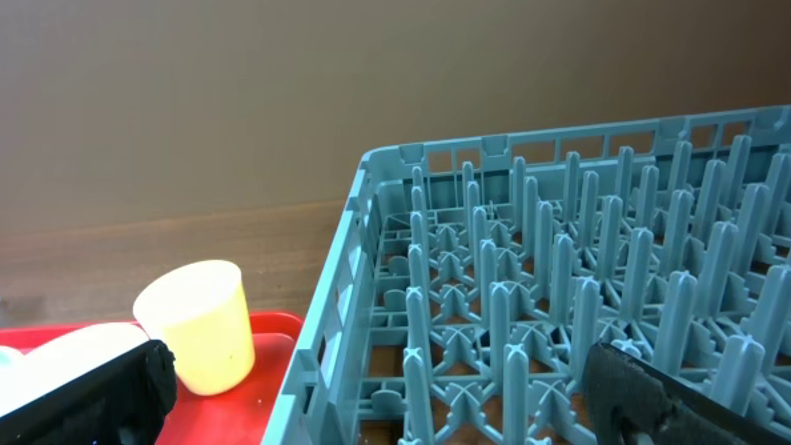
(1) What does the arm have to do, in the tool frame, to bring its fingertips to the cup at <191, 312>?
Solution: Left: 0.132 metres; down: 0.123 metres; forward: 0.170 metres.
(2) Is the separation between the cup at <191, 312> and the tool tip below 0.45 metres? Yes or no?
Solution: Yes.
